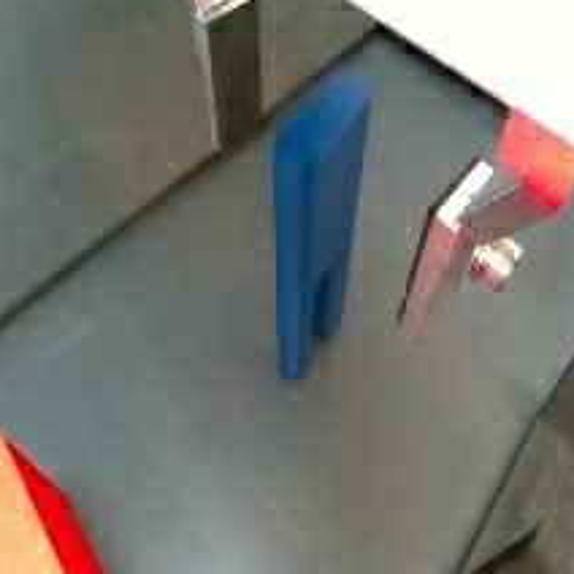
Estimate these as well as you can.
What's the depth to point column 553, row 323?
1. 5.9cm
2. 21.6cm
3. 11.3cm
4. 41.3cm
2
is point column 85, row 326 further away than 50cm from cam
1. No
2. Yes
1
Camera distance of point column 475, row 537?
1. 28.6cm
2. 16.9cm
2
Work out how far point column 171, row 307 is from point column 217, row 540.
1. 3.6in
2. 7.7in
1
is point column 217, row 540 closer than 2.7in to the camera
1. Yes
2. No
2
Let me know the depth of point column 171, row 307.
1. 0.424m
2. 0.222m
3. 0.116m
2
